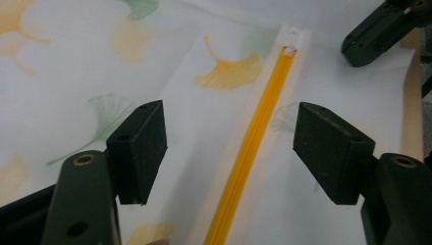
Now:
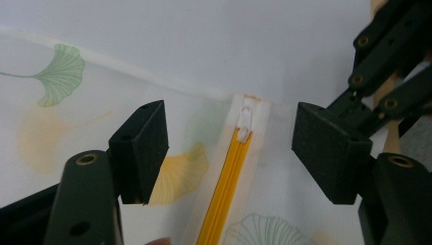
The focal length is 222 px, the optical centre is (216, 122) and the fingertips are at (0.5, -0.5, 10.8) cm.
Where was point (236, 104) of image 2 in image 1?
[284, 30]
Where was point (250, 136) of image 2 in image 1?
[295, 52]
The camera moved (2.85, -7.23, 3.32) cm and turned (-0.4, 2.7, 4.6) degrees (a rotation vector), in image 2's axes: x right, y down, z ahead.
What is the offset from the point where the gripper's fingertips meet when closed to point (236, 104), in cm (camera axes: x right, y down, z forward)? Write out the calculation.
In image 1: (284, 30)
Lens distortion: small
Without the rotation = (284, 30) rotated by (0.4, -2.7, -4.6) degrees = (265, 25)
Shift in y = 25 - 104 = -79 px
Pixels from centre = 25 - 122 = -97 px
Depth = (focal length * move down - pixels from centre * move ahead) / shift = (222 * (-7.23) - (-97) * 3.32) / (-79) = (-1605.06 - (-322.04)) / (-79) = -1283.02 / (-79) = 16.2 cm
Right of the camera = (x - centre x) * depth / focal length = (236 - 216) * 16.2 / 222 = 1.5 cm
Down from the camera = (y - centre y) * depth / focal length = (104 - 122) * 16.2 / 222 = -1.3 cm
Offset = (right, down, depth) - fingertips = (1.5, -1.3, 16.2) - (0.5, -0.5, 10.8) = (1.0, -0.8, 5.4) cm
Is that point where the fingertips would close? no
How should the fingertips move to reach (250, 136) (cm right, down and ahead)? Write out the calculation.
In image 1: (295, 52)
Lens distortion: small
Without the rotation = (295, 52) rotated by (0.4, -2.7, -4.6) degrees = (278, 46)
Shift in y = 46 - 136 = -90 px
Pixels from centre = 46 - 122 = -76 px
Depth = (focal length * move down - pixels from centre * move ahead) / shift = (222 * (-7.23) - (-76) * 3.32) / (-90) = (-1605.06 - (-252.32)) / (-90) = -1352.74 / (-90) = 15.0 cm
Right of the camera = (x - centre x) * depth / focal length = (250 - 216) * 15.0 / 222 = 2.3 cm
Down from the camera = (y - centre y) * depth / focal length = (136 - 122) * 15.0 / 222 = 0.9 cm
Offset = (right, down, depth) - fingertips = (2.3, 0.9, 15.0) - (0.5, -0.5, 10.8) = (1.8, 1.4, 4.2) cm
Is that point where the fingertips would close? no
